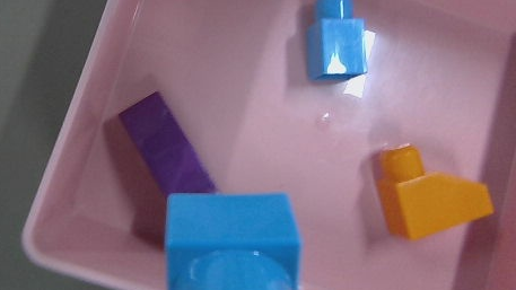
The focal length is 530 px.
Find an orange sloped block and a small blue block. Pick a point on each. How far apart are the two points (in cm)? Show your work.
Orange sloped block: at (430, 202), depth ~ 34.9 cm
Small blue block: at (335, 38), depth ~ 36.5 cm
Gap in the image plane ~ 12.5 cm
Depth gap = 36.5 - 34.9 = 1.6 cm
Straight-line distance = sqrt(gap in the image plane**2 + depth gap**2) = sqrt(12.5**2 + 1.6**2) = 12.6 cm
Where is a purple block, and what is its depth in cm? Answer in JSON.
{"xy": [168, 157], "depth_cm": 34.8}
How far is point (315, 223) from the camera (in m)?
0.372
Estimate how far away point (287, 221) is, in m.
0.150
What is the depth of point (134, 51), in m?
0.375
